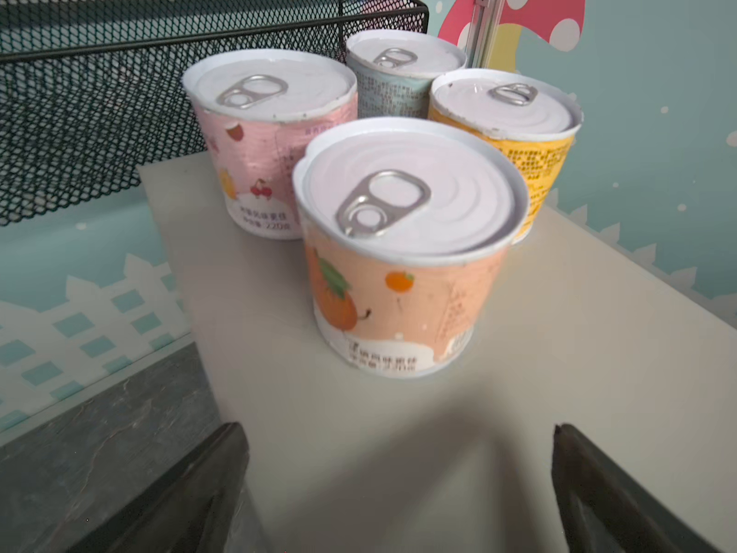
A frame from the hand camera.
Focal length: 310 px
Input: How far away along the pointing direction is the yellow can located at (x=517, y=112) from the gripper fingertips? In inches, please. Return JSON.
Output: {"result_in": 4.1}
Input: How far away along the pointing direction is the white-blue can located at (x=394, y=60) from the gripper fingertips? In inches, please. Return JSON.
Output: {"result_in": 5.9}
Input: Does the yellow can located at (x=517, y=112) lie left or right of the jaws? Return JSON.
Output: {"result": "right"}
